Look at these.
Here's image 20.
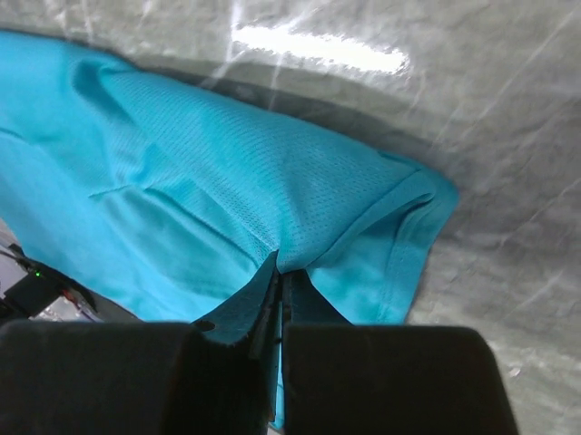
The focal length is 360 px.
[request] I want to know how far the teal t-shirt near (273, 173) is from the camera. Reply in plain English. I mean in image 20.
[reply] Estimated at 4.9 inches.
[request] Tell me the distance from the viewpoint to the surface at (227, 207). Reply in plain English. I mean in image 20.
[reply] 6.1 inches or so.
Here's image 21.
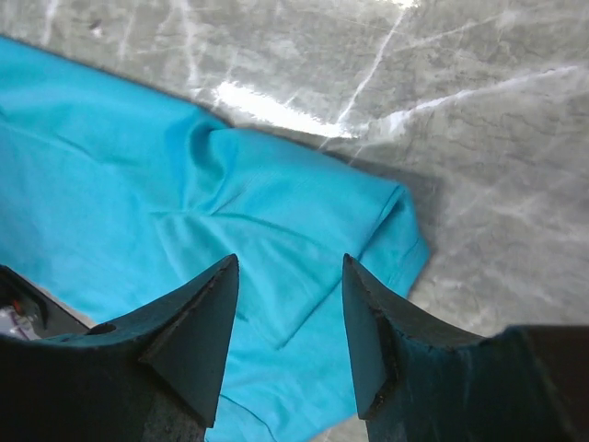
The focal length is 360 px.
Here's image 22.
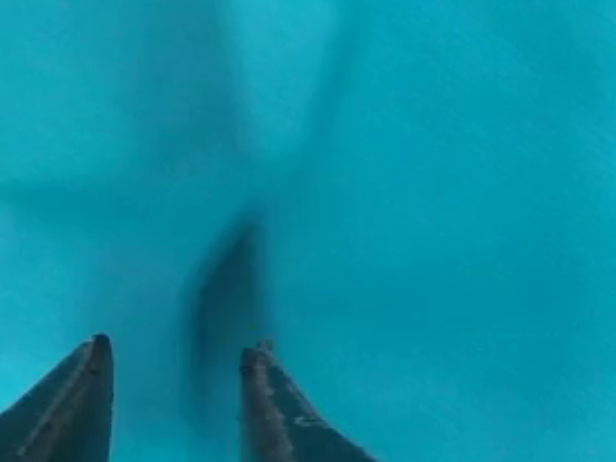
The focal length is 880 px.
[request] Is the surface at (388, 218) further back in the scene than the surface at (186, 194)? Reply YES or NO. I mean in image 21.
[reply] NO.
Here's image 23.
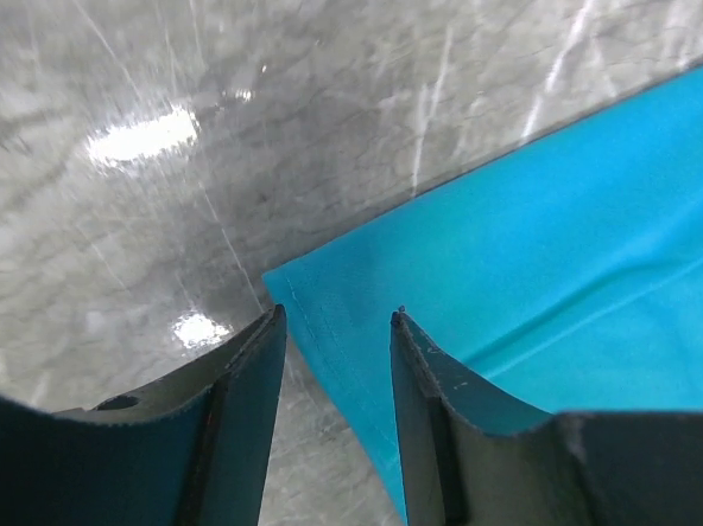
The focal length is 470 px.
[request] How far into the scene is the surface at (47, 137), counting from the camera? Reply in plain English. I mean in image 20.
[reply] I'd estimate 9.5 inches.
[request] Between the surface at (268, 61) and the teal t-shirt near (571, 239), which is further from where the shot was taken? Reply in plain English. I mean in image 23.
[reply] The teal t-shirt near (571, 239) is the farther one.
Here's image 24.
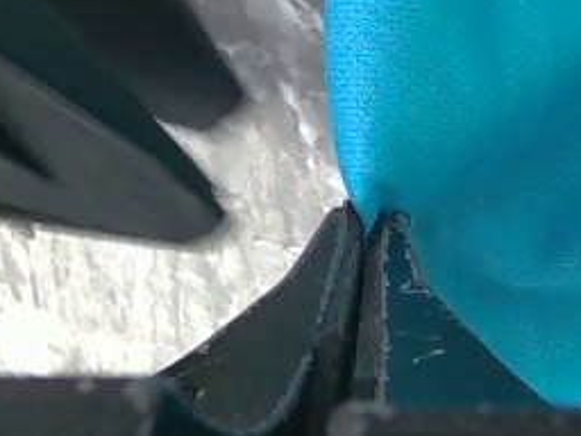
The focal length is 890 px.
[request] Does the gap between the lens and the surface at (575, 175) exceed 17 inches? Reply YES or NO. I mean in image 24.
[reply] NO.
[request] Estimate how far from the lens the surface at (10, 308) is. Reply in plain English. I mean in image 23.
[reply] Depth: 6.5 inches.
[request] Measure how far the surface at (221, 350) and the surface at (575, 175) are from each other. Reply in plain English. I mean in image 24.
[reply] It's about 4.3 inches.
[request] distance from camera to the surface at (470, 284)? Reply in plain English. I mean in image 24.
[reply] Its depth is about 7.2 inches.
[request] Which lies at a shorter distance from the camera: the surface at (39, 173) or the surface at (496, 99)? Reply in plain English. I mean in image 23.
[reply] The closer one is the surface at (39, 173).
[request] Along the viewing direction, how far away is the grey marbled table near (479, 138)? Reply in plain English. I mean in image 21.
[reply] It's 7.1 inches away.
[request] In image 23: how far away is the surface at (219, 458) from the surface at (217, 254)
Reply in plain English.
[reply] Best guess: 4.2 inches.
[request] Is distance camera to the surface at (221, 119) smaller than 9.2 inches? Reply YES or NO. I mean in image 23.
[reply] YES.
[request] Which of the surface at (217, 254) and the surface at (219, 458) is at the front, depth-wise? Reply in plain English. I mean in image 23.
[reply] Closer: the surface at (219, 458)
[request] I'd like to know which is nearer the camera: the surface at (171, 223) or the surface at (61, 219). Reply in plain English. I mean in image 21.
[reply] The surface at (171, 223), I think.
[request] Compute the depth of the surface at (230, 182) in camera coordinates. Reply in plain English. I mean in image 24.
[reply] Its depth is about 9.8 inches.
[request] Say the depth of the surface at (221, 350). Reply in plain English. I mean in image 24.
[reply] Approximately 3.6 inches.
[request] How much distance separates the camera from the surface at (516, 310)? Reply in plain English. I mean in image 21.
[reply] It's roughly 8.3 inches from the lens.
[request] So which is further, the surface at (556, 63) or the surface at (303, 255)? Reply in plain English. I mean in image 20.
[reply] The surface at (303, 255) is further away.
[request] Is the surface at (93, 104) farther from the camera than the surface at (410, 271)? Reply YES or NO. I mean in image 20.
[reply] YES.
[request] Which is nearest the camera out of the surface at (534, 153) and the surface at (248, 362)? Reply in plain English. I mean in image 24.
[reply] The surface at (248, 362) is nearer.
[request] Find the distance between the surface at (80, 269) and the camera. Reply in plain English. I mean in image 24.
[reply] 11.4 inches, roughly.
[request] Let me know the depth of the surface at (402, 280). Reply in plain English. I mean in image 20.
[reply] It's about 6.1 inches away.
